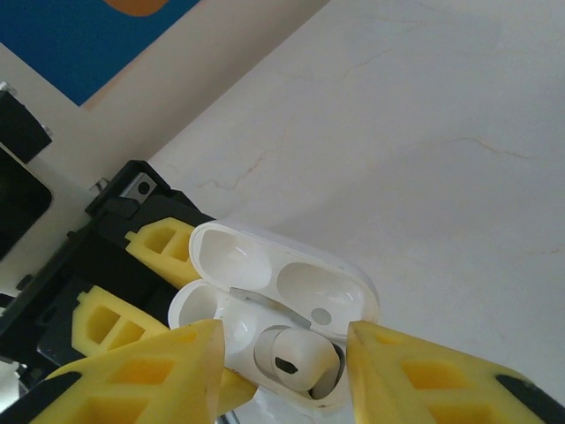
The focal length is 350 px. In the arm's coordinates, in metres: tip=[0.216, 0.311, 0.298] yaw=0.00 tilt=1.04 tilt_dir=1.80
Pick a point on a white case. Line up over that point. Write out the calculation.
White case: pixel (291, 276)
Spot straight below the gripper: (285, 336)
Offset right in the picture ≈ 0.002 m
Offset up in the picture ≈ 0.016 m
Picture right, in the arm's axes = (cos(yaw), sin(yaw)) = (cos(0.00), sin(0.00)) = (1.000, 0.000)
Picture up, in the arm's axes = (-sin(yaw), cos(yaw)) = (0.000, 1.000)
Move = offset right · picture right + offset up · picture up = 0.002 · (1.000, 0.000) + 0.016 · (0.000, 1.000) = (0.002, 0.016) m
Target = tip + move = (0.216, 0.311) + (0.002, 0.016) = (0.218, 0.327) m
Length of the move = √(0.002² + 0.016²) = 0.016 m
Lined up to begin with (within 0.02 m)? 0.016 < 0.02, so yes
